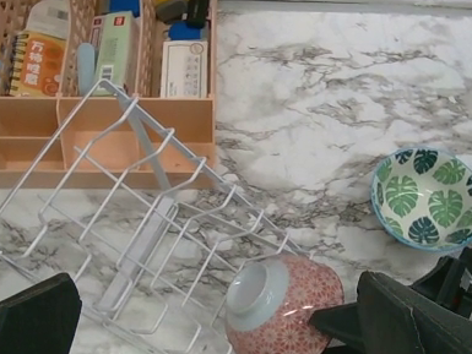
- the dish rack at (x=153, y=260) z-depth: 53cm
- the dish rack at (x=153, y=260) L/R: left
